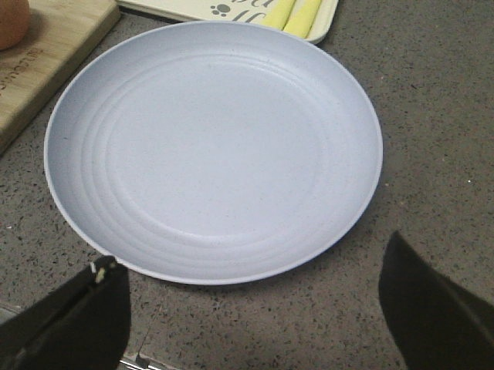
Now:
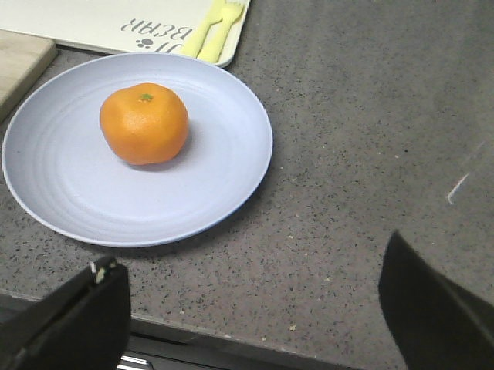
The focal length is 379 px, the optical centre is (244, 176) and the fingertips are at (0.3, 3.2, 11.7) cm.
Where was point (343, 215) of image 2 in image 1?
[470, 261]
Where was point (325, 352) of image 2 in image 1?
out of view
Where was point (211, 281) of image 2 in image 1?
[290, 337]
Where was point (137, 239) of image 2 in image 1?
[199, 270]
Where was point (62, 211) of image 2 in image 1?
[110, 218]
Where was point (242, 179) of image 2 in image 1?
[335, 198]
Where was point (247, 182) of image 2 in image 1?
[342, 203]
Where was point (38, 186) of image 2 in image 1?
[85, 183]
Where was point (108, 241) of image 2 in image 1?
[164, 273]
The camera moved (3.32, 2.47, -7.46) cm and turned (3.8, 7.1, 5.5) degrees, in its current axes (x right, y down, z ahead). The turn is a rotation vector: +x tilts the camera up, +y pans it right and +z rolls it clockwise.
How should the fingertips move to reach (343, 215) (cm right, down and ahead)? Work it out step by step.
Match in image 1: (470, 261)
Lens distortion: small
With the camera's turn undone = (470, 261) rotated by (-3.8, -7.1, -5.5) degrees = (421, 263)
Parallax in x = 421 - 343 = 78 px
Pixels from centre = 421 - 244 = 177 px
Depth = (focal length × move right - pixels from centre × move ahead) / parallax = (379 × 3.32 - 177 × (-7.46)) / 78 = (1258.28 - (-1320.42)) / 78 = 2578.7 / 78 = 33.1 cm
Right of the camera = (x - centre x) × depth / focal length = (343 - 244) × 33.1 / 379 = 8.6 cm
Down from the camera = (y - centre y) × depth / focal length = (215 - 176) × 33.1 / 379 = 3.4 cm
Offset = (right, down, depth) - fingertips = (8.6, 3.4, 33.1) - (0.3, 3.2, 11.7) = (8.3, 0.2, 21.4) cm
Between the fingers? no
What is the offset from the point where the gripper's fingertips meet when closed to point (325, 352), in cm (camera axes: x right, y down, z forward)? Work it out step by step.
Match in image 1: out of view, so can't triangulate
Depth ≈ 26.4 cm
Right of the camera = (x - centre x) × depth / focal length = (325 - 244) × 26.4 / 379 = 5.6 cm
Down from the camera = (y - centre y) × depth / focal length = (352 - 176) × 26.4 / 379 = 12.3 cm
Offset = (right, down, depth) - fingertips = (5.6, 12.3, 26.4) - (0.3, 3.2, 11.7) = (5.3, 9.1, 14.7) cm
Between the fingers? no
